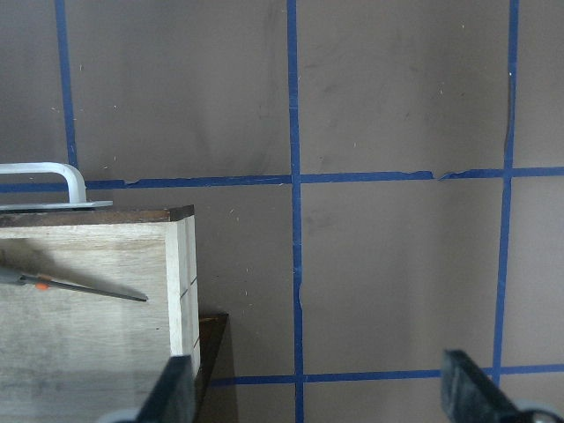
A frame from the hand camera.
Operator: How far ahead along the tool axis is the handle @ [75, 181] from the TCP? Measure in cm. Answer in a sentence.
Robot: The approach-axis offset between the TCP and the handle @ [75, 181] is 14.7 cm.
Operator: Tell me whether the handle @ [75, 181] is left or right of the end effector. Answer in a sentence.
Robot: To grasp the handle @ [75, 181], the jaws have to slide left.
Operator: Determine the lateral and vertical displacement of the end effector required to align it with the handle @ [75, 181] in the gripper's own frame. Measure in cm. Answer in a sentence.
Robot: The in-plane displacement from the gripper axis to the handle @ [75, 181] amounts to 16.7 cm to the left and 6.7 cm up.
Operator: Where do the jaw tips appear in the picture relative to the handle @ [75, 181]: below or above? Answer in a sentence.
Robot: The jaw tips appear below the handle @ [75, 181] in the picture.
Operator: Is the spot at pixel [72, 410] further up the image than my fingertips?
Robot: No.
